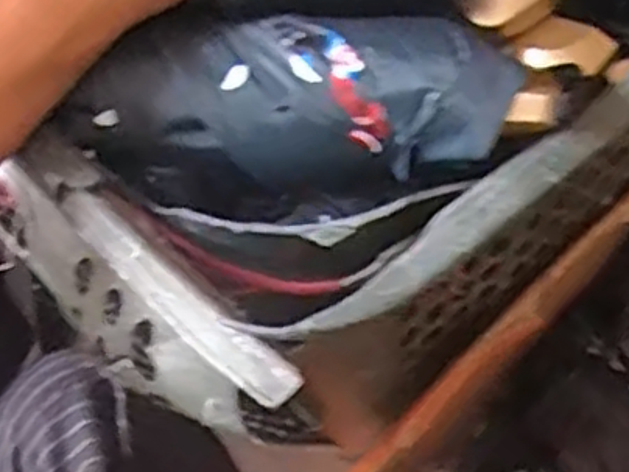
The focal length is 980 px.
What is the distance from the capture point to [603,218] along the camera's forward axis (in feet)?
1.518

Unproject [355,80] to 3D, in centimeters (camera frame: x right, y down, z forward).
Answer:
(1.3, -5.0, 31.0)

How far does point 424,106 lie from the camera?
0.309 m

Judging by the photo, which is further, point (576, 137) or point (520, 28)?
point (520, 28)

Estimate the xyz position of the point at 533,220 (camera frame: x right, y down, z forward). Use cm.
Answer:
(8.9, -0.6, 39.7)

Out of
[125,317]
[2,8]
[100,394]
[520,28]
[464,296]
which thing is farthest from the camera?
[100,394]

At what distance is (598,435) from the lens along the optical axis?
0.500 m

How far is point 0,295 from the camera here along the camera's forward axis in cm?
63.1

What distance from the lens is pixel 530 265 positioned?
0.445 metres

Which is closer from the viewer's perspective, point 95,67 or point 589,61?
point 95,67

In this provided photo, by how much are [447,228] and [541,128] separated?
46 mm

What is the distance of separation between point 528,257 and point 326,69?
0.170 meters

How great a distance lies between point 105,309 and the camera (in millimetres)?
347

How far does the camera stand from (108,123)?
0.326 m

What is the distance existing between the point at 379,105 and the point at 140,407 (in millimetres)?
265

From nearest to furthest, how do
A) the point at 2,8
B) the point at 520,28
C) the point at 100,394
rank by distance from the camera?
the point at 2,8 < the point at 520,28 < the point at 100,394

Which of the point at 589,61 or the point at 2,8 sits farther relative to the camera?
the point at 589,61

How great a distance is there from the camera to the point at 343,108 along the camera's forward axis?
314 mm

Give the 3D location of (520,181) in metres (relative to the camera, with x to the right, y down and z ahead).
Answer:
(0.067, -0.018, 0.316)

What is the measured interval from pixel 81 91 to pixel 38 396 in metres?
0.226

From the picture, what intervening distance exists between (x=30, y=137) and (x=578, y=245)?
26.5 cm

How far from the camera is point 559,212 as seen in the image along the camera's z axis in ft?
1.363

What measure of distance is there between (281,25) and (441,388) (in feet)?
0.619
